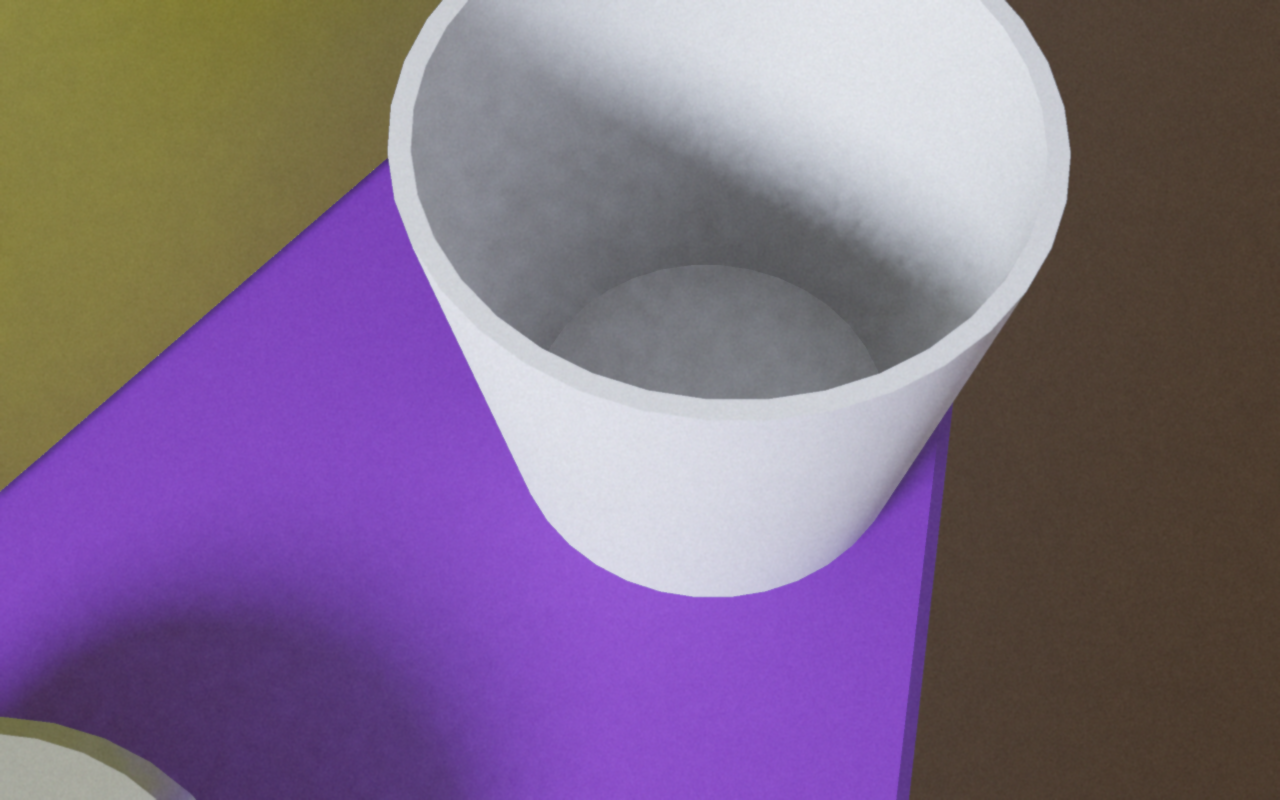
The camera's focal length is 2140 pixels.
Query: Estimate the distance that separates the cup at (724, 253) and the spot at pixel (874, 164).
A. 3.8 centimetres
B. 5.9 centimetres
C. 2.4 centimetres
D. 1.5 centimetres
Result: A
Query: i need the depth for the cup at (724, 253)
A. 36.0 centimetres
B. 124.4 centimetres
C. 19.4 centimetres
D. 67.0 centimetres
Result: A
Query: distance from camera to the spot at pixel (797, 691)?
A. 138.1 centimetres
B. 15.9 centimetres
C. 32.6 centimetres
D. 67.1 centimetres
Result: C
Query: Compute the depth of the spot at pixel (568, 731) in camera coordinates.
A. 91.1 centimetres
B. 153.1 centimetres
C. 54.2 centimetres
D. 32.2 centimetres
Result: D
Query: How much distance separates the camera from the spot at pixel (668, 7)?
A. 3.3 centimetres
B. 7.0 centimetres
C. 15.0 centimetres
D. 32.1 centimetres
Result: D
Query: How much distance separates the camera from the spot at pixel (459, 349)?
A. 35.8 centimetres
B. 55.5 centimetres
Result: A
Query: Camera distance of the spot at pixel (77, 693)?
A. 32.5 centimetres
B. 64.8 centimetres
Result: A
